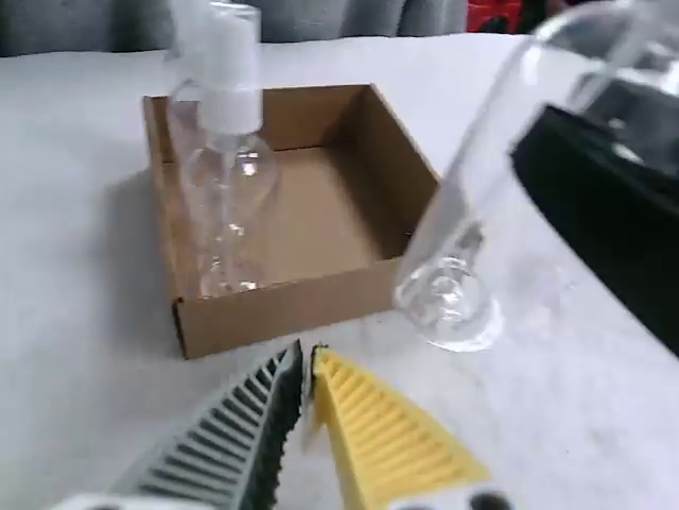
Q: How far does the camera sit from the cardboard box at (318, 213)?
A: Around 12.0 in.
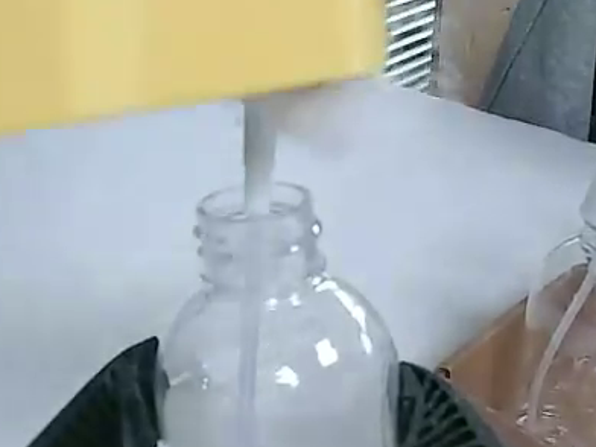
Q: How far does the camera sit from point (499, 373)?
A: Around 10.5 in.
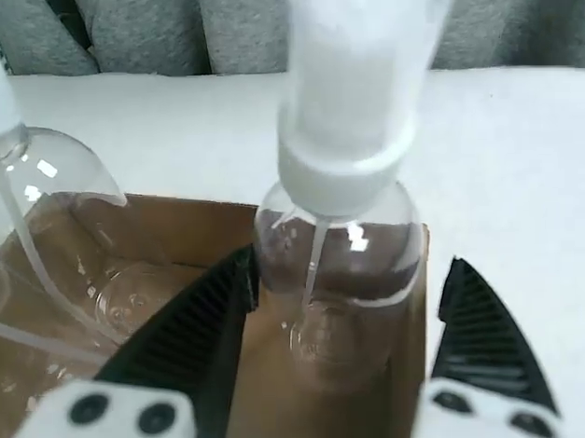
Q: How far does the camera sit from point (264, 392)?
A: Around 6.8 in.
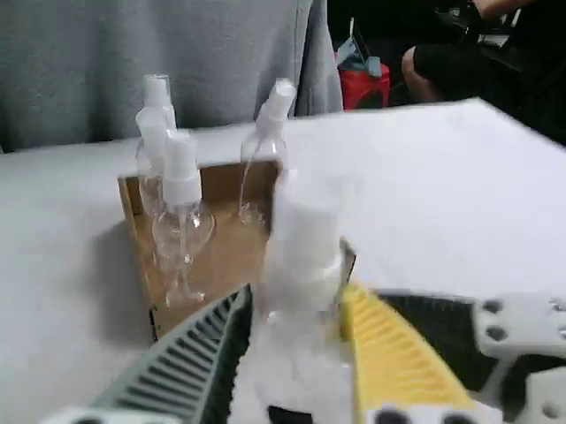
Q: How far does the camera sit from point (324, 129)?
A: Around 21.4 in.
